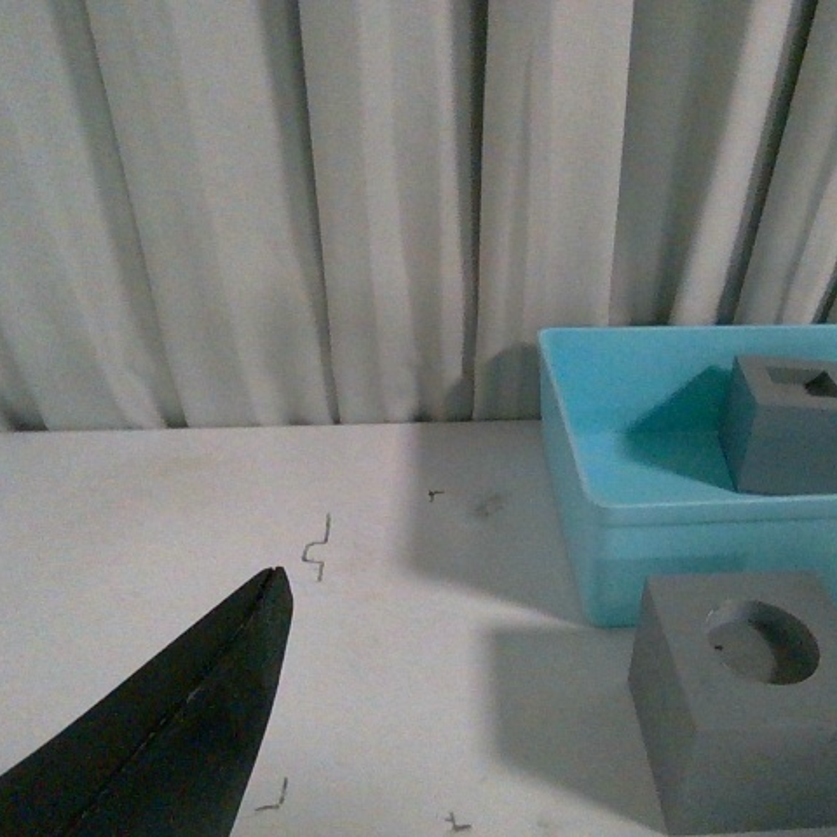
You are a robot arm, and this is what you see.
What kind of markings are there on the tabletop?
There are a few thin, dark, angular lines drawn on it.
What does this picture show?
It shows a pale tabletop with a light blue open bin holding a grey block, another grey block in front of the bin, and a pale curtain behind.
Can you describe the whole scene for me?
A whitish table stands in front of a pale, pleated curtain. On the right is a light blue open bin with a grey block inside, and a second grey block with a round recess in its top sits in front of it. A dark, pointed gripper finger reaches in from the lower left, and the left side of the table is mostly clear.
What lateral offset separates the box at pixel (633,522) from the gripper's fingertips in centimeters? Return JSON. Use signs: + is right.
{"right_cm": 7}
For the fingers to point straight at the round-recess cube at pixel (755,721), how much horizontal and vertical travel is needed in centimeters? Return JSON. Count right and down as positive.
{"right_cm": 10, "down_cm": 18}
